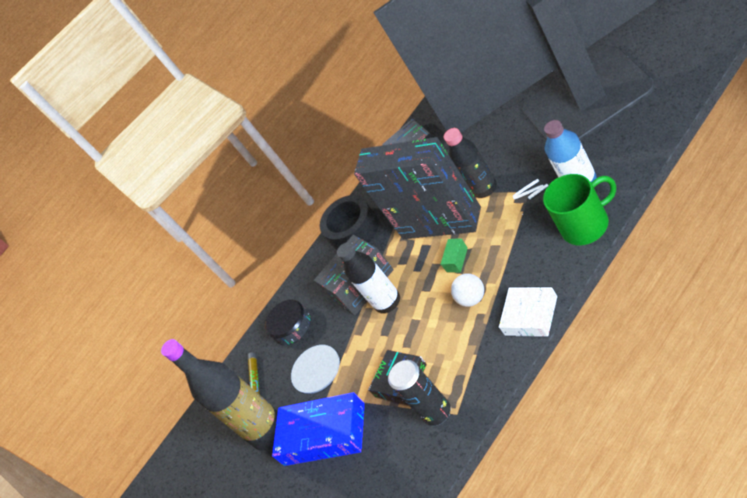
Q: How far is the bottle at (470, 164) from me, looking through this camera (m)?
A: About 1.85 metres.
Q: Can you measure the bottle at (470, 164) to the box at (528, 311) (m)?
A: About 0.32 metres.
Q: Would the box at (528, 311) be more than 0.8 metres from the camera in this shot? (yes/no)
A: Yes.
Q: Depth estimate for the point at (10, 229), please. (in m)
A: About 4.21 metres.
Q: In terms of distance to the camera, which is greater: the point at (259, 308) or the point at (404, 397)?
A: The point at (259, 308).
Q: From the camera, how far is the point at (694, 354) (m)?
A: About 2.47 metres.
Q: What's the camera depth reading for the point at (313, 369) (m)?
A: About 1.86 metres.
